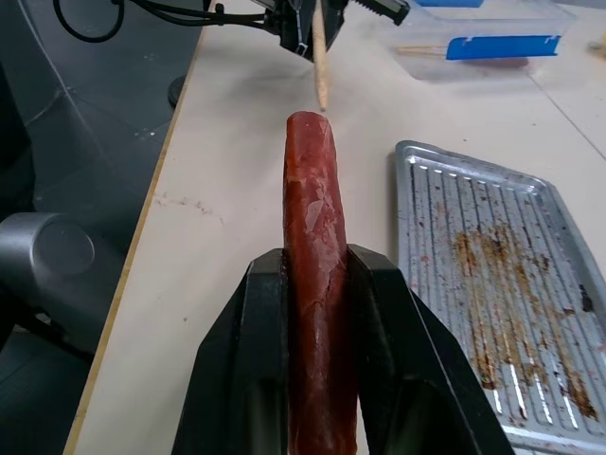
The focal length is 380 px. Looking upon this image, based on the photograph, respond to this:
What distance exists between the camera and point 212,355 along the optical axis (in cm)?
6.3

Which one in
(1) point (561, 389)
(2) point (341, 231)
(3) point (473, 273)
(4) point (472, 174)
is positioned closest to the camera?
(2) point (341, 231)

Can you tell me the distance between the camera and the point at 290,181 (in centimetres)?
10.0

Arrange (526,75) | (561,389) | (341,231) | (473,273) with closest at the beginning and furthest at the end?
1. (341,231)
2. (561,389)
3. (473,273)
4. (526,75)

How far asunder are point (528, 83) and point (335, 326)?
48.5cm

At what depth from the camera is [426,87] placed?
1.303 ft

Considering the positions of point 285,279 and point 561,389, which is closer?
point 285,279

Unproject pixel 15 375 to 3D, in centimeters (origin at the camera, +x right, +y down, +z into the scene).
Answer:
(-59.9, 31.6, 77.9)

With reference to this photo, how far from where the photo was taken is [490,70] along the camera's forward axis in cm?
44.3

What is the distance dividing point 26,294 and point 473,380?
1.365 ft

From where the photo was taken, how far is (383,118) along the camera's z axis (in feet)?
1.13

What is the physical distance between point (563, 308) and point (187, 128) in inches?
11.54

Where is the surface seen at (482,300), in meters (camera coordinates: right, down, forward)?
(0.113, 0.045, 0.227)

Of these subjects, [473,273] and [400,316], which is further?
[473,273]

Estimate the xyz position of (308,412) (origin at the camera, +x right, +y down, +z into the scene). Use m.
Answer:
(0.002, 0.036, 0.071)

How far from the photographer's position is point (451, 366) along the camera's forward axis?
0.199 ft

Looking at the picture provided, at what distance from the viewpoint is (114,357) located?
171mm

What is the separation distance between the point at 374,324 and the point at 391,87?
1.209ft

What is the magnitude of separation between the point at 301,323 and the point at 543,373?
19.1 cm

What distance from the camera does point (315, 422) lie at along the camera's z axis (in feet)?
0.23

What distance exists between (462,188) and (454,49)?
0.18m

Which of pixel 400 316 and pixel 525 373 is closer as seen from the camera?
pixel 400 316

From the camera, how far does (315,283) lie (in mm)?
81
